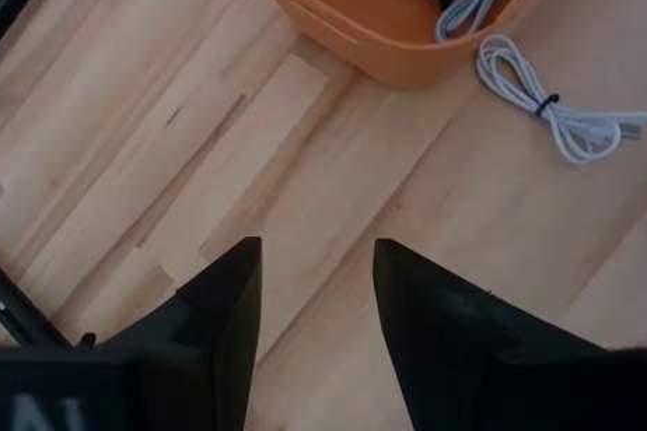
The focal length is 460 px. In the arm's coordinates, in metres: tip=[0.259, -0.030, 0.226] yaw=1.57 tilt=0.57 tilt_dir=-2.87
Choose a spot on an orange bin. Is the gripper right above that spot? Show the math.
Orange bin: at (360, 9)
Spot straight below the gripper: (350, 270)
Gap right in the picture ≈ 0.015 m
Gap up in the picture ≈ 0.206 m
Picture right, in the arm's axes = (cos(yaw), sin(yaw)) = (cos(1.57), sin(1.57)) = (0.001, 1.000)
Picture up, in the arm's axes = (-sin(yaw), cos(yaw)) = (-1.000, 0.001)
Move = gap right × picture right + gap up × picture up = 0.015 × (0.001, 1.000) + 0.206 × (-1.000, 0.001) = (-0.206, 0.015) m
Target = tip + move = (0.259, -0.030) + (-0.206, 0.015) = (0.053, -0.015) m
Distance to move = √((-0.206)² + 0.015²) = 0.207 m
Lined up (within 0.02 m)? 0.207 ≥ 0.02, so no
